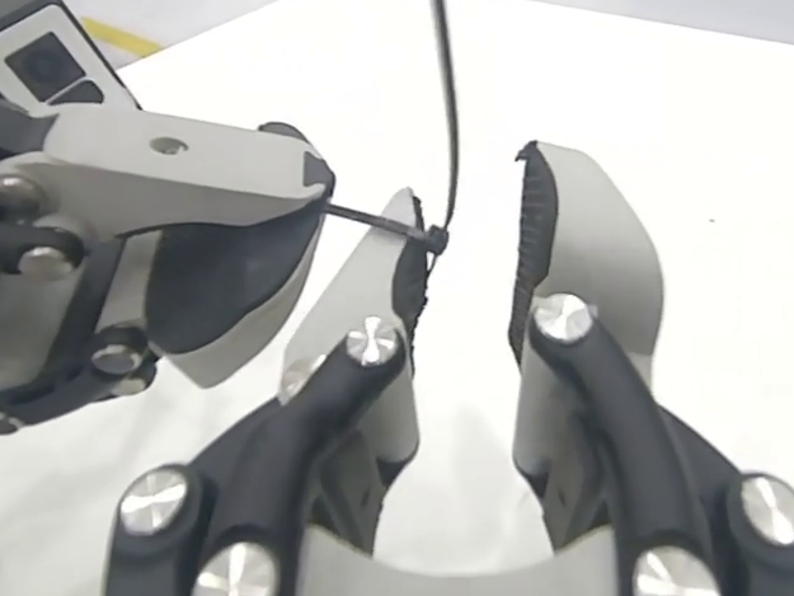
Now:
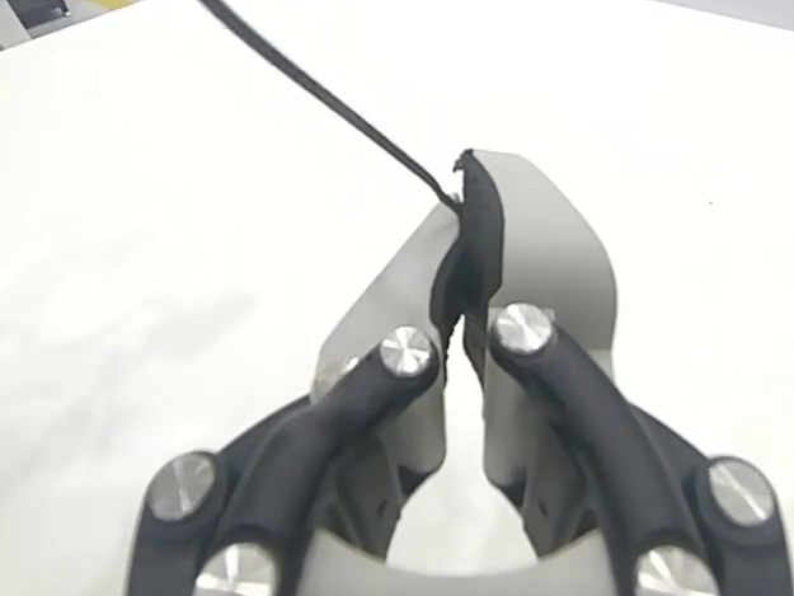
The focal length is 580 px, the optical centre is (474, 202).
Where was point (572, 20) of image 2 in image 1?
[572, 47]
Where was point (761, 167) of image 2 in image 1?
[759, 183]
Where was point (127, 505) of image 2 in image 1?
hidden
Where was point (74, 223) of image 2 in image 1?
hidden
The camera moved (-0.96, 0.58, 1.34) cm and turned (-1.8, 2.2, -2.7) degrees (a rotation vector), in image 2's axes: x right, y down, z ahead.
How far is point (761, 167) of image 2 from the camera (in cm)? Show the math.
Match in image 1: (759, 183)
Lens distortion: small
With the camera's turn undone = (759, 183) rotated by (1.8, -2.2, 2.7) degrees = (733, 178)
Parallax in x = 733 - 761 = -28 px
Pixels from centre = 733 - 474 = 259 px
Depth = (focal length * move right - pixels from centre * move ahead) / parallax = (580 * (-0.96) - 259 * 1.34) / (-28) = (-556.8 - 347.06) / (-28) = -903.86 / (-28) = 32.3 cm
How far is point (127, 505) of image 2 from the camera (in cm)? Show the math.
Match in image 1: hidden, so can't triangulate
Estimated depth ≈ 20.3 cm
